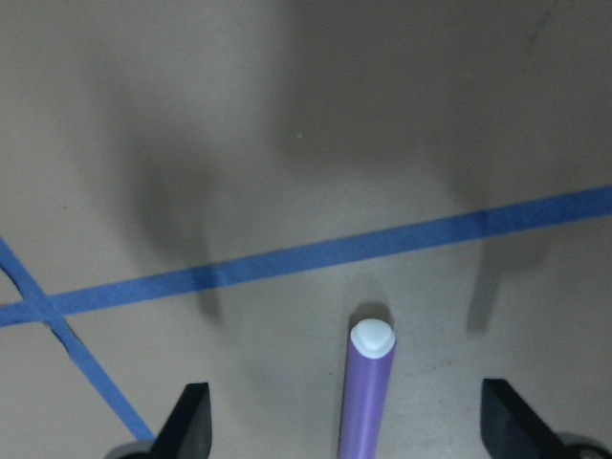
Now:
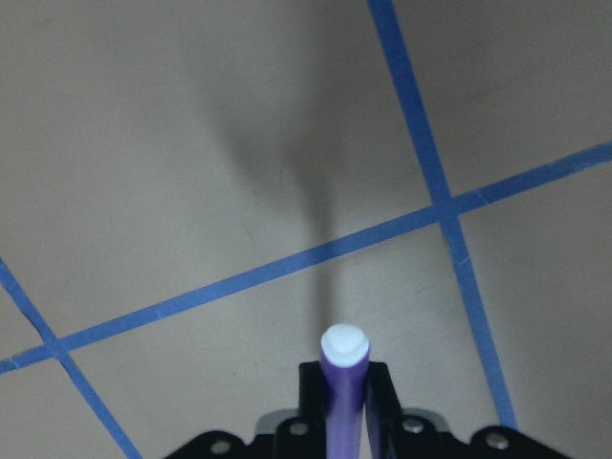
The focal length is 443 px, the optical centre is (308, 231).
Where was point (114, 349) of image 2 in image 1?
[140, 321]
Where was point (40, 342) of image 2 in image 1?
[17, 298]
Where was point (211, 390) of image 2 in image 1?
[287, 391]
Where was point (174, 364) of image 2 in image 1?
[236, 352]
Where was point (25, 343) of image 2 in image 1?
out of view
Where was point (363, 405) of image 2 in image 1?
on the gripper
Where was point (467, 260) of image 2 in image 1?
out of view
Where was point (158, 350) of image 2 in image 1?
[213, 330]
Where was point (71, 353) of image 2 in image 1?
[68, 318]
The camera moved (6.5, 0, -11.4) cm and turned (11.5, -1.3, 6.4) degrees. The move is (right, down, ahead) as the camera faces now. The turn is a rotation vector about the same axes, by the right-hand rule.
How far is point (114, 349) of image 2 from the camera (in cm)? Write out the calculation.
Same point in image 1: (140, 321)
Lens distortion: small
Corrected for the turn = (140, 321) rotated by (-11.5, 1.3, -6.4) degrees = (157, 437)
Parallax in y = 437 - 349 = 88 px
Pixels from centre = 437 - 231 = 206 px
Depth = (focal length · move down - pixels from centre · move ahead) / parallax = (443 · 0 - 206 · (-11.4)) / 88 = (0 - (-2348.4)) / 88 = 2348.4 / 88 = 26.7 cm
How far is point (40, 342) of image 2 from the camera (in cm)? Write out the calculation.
Same point in image 1: (17, 298)
Lens distortion: small
Corrected for the turn = (17, 298) rotated by (-11.5, 1.3, -6.4) degrees = (29, 425)
Parallax in y = 425 - 342 = 83 px
Pixels from centre = 425 - 231 = 194 px
Depth = (focal length · move down - pixels from centre · move ahead) / parallax = (443 · 0 - 194 · (-11.4)) / 83 = (0 - (-2211.6)) / 83 = 2211.6 / 83 = 26.6 cm
